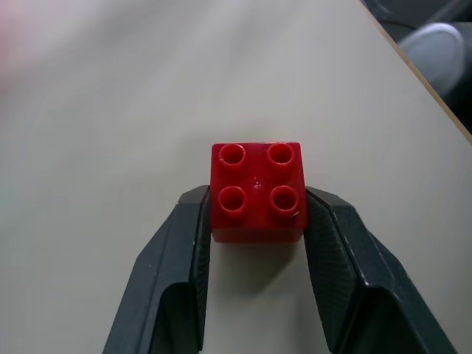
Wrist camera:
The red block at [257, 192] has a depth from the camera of 9 cm.
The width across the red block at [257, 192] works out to 3 cm.
